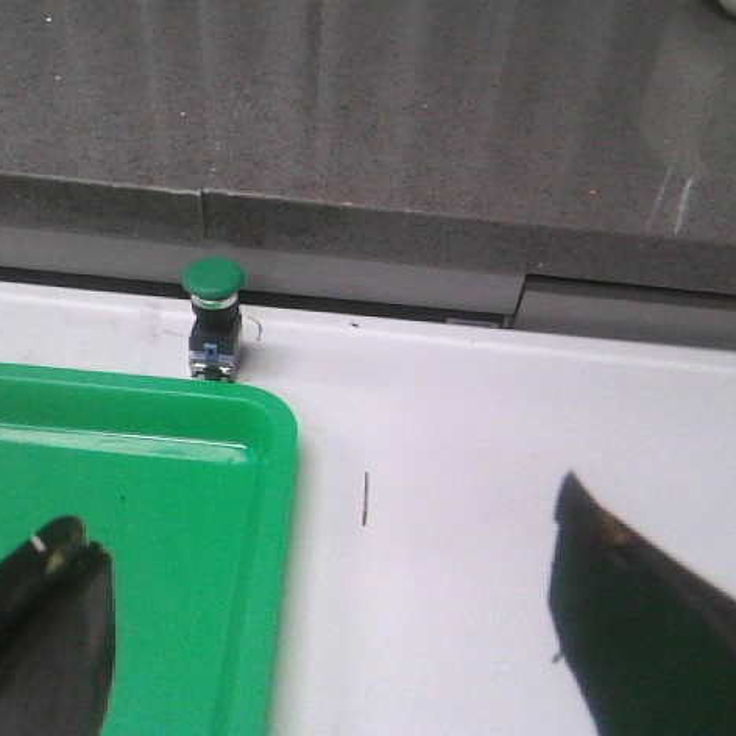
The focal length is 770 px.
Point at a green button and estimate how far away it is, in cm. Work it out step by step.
Position in the image: (212, 279)
Edge pixels: (183, 279), (244, 279)
Size in pixels = 244 - 183 = 61 px
Physical size ≈ 3.7 cm
Depth = focal length · physical size / size in pixels = 770 · 3.7 / 61 = 46.7 cm
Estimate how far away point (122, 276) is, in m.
0.574
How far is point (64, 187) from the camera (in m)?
0.511
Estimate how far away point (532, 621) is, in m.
0.391
